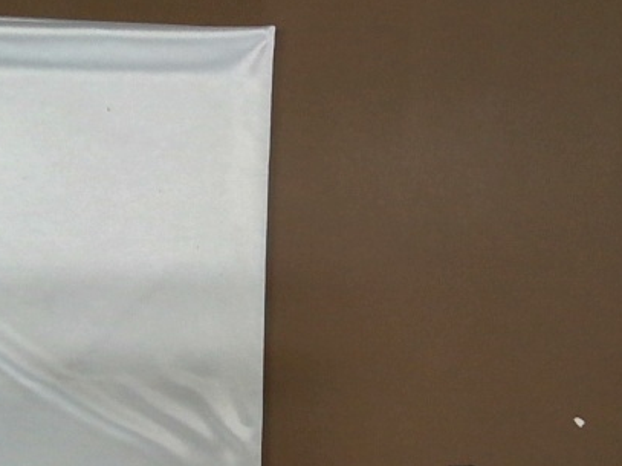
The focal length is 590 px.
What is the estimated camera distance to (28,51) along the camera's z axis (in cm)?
54.6

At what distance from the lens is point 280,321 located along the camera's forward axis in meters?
0.570

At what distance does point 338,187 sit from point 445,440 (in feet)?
0.882

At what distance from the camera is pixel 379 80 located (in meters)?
0.560

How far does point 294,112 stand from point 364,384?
0.269 m

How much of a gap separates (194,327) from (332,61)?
0.282 meters

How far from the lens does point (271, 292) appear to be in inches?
22.39

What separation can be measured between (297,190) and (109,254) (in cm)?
18.8

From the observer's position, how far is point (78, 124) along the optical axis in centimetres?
55.8

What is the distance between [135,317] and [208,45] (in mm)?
263

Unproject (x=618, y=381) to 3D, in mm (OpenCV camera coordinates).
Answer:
(298, 144, 562)

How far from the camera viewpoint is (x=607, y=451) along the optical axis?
0.564 m

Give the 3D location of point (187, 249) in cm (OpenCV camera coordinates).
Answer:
(-11.7, 1.6, 56.1)

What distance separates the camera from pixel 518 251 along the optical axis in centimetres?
56.2

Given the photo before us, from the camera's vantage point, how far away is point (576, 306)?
0.562 metres

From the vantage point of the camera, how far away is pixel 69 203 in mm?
560

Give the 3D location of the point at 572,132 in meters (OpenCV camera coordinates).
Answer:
(0.246, -0.094, 0.557)

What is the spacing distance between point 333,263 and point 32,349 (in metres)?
0.300
